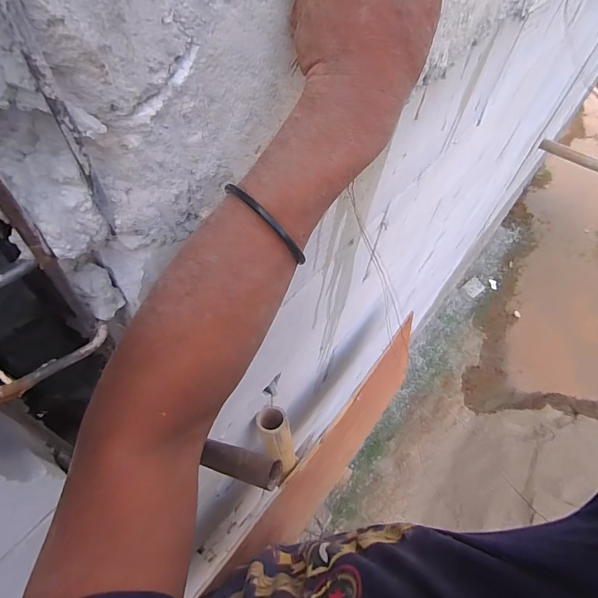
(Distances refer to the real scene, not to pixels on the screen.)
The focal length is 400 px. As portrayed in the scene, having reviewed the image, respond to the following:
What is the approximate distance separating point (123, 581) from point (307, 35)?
0.280 m

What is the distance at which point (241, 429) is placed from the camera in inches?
25.53

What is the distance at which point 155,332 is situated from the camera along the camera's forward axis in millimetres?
213

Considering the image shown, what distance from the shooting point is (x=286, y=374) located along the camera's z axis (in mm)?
689

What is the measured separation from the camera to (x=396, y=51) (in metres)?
0.199

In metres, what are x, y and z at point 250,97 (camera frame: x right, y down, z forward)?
(-0.029, -0.120, 0.238)

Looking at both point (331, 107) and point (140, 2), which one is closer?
point (140, 2)

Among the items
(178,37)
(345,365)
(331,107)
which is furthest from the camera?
(345,365)

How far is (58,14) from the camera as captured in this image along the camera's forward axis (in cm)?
14.6

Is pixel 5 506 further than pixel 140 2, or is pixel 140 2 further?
pixel 5 506

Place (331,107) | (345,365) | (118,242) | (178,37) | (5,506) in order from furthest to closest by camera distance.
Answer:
(345,365)
(5,506)
(118,242)
(331,107)
(178,37)

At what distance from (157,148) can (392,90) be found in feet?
0.416

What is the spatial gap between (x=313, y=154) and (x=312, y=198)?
0.022 m

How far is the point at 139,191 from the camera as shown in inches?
8.76

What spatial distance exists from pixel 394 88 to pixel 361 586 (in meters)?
0.280

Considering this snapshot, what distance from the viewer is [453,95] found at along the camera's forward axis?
553mm

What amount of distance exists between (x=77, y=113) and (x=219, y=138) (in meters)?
0.080

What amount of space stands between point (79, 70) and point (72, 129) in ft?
0.079

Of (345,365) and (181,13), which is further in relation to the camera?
(345,365)

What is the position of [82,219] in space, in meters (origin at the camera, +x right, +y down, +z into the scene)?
(-0.115, -0.042, 0.212)

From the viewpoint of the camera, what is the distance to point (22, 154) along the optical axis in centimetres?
19.3

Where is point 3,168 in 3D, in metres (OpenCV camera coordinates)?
(-0.143, -0.063, 0.194)

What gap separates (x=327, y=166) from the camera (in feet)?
0.693
